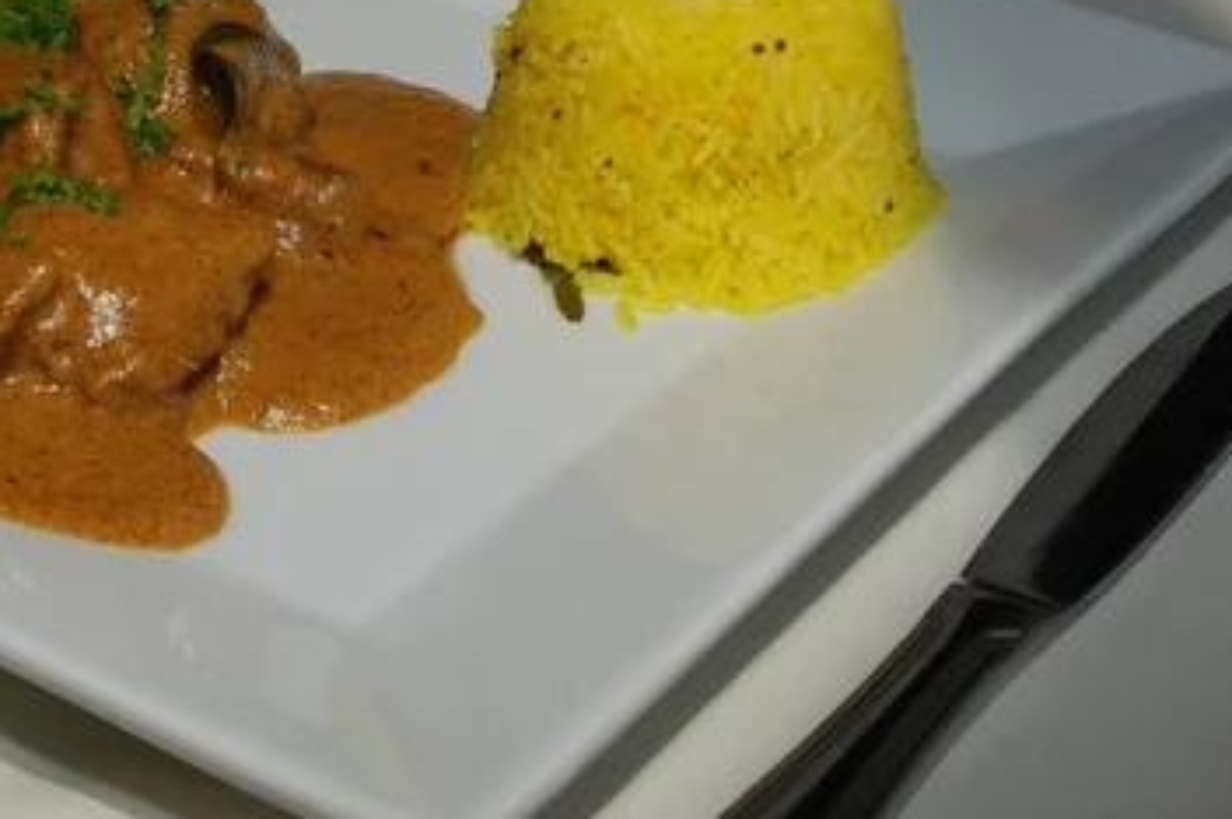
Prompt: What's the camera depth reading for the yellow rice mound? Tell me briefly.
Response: Somewhere near 67.5 cm.

